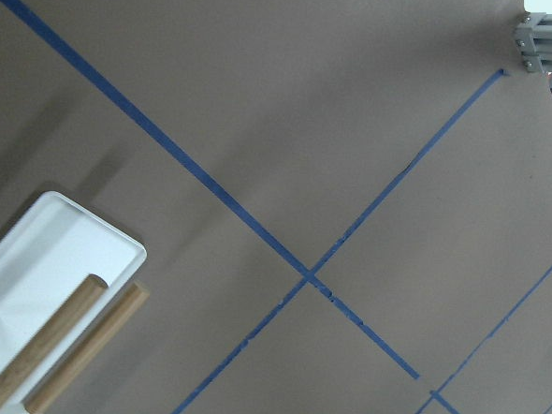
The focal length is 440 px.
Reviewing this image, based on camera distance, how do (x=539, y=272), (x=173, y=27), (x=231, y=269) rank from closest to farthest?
(x=173, y=27), (x=231, y=269), (x=539, y=272)

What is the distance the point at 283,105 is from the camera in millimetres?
424

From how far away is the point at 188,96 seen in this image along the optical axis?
1.253 ft

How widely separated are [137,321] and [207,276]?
82 millimetres

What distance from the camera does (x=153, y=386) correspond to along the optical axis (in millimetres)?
474

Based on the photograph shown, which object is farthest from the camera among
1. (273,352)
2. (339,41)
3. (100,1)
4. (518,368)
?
(518,368)

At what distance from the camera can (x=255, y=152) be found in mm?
429

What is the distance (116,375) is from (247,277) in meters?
0.168

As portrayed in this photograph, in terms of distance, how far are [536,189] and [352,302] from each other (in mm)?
337

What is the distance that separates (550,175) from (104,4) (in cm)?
64.2

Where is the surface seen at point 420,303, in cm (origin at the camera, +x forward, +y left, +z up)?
(62.7, -20.7, -13.8)

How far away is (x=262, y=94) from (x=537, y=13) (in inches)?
13.68

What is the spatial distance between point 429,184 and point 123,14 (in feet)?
1.303

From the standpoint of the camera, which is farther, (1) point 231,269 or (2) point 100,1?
(1) point 231,269

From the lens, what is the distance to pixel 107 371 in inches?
17.42

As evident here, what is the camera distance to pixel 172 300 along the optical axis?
44.7 centimetres

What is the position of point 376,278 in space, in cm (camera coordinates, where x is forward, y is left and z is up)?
(56.9, -13.1, -9.3)

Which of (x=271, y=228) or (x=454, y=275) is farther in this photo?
(x=454, y=275)

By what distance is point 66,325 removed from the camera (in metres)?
0.264

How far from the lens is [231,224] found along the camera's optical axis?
44.6cm

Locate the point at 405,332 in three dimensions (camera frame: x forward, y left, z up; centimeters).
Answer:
(63.6, -18.9, -18.2)

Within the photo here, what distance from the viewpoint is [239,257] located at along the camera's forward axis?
464 millimetres

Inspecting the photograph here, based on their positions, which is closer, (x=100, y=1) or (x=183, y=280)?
(x=100, y=1)
